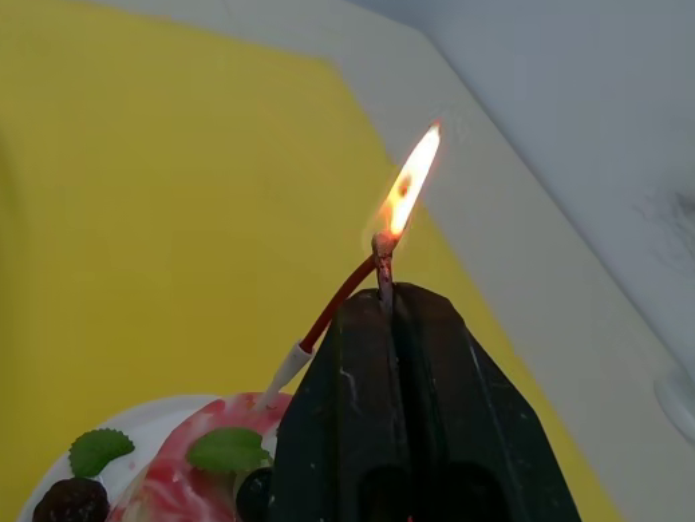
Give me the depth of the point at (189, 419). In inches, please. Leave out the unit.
6
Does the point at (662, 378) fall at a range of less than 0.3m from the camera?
Nope.
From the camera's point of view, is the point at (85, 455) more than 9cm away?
Yep.
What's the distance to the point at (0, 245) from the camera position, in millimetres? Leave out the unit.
218
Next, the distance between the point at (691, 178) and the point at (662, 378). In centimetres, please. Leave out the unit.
23
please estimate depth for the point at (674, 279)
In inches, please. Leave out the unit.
24
